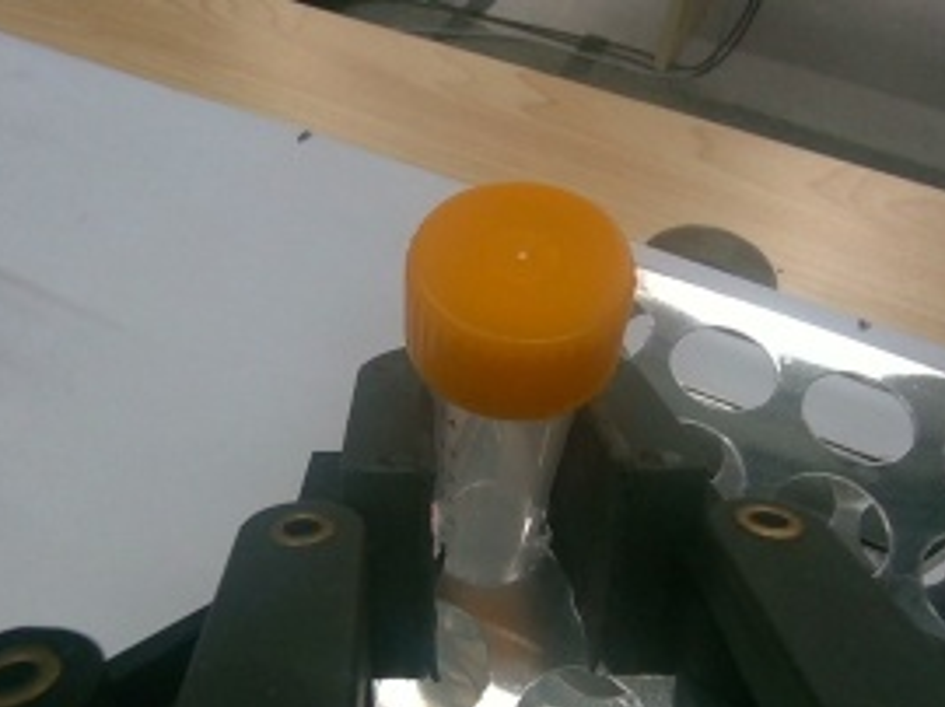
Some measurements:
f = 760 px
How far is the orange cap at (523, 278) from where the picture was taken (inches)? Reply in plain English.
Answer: The orange cap at (523, 278) sits 2.4 inches from the camera.
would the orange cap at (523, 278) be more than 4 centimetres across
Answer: Nope.
